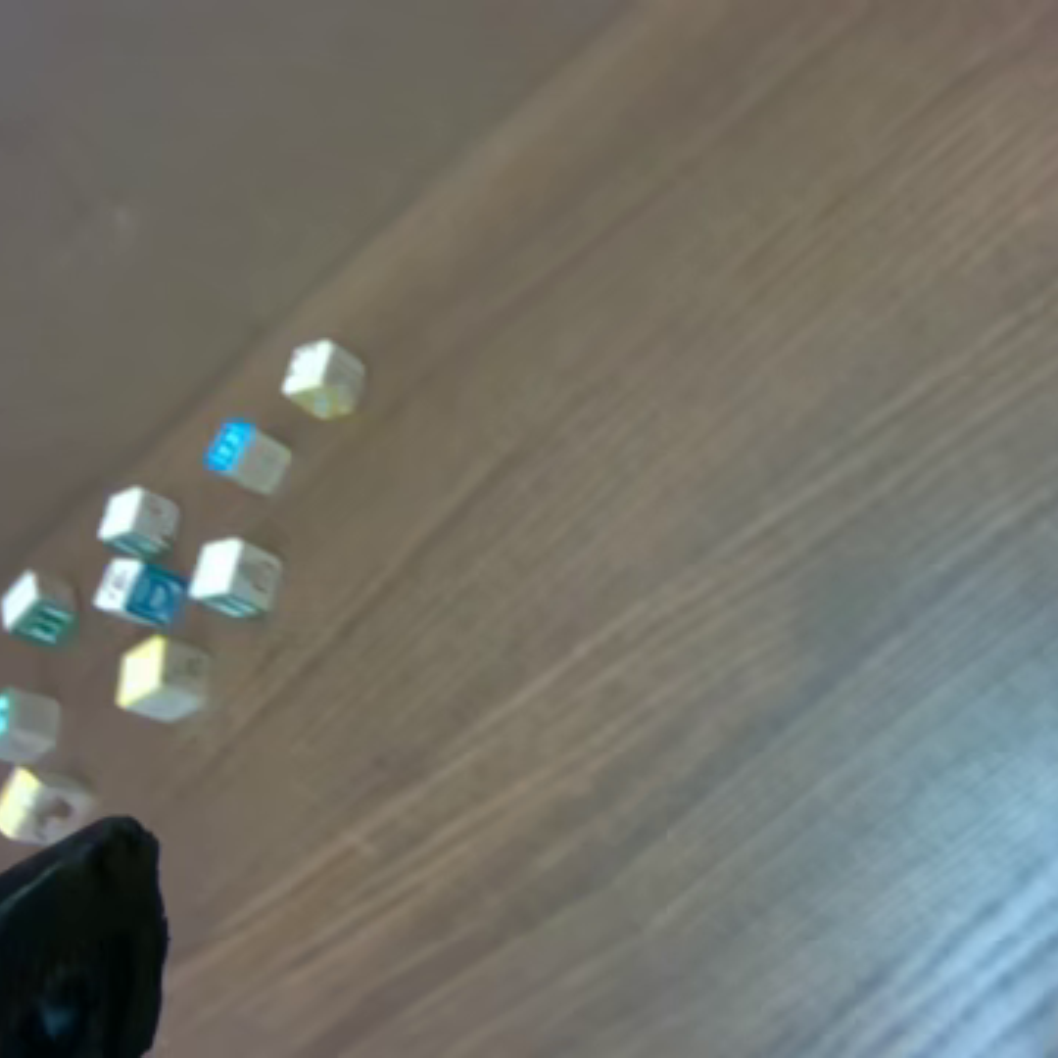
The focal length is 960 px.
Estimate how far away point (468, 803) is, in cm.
38.8
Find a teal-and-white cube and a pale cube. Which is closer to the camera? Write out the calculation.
Teal-and-white cube: at (36, 603), depth: about 58.2 cm
Pale cube: at (42, 806), depth: about 50.1 cm
Comparison: 50.1 < 58.2
Answer: pale cube
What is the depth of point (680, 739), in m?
0.351
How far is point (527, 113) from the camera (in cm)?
60.0
